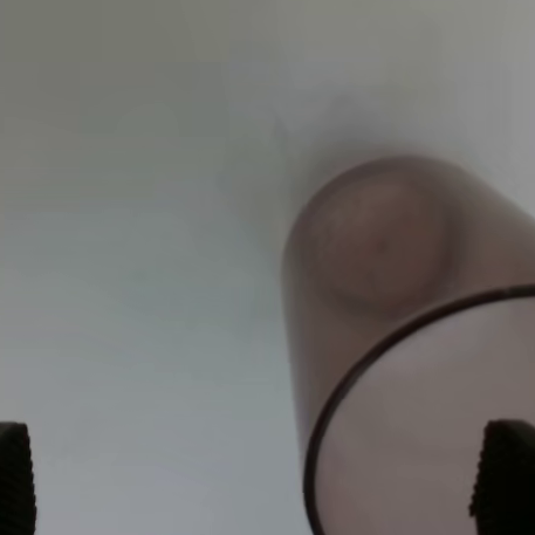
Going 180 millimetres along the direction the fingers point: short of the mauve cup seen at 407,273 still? No.
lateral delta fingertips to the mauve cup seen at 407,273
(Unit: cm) Right by 4.4 centimetres.
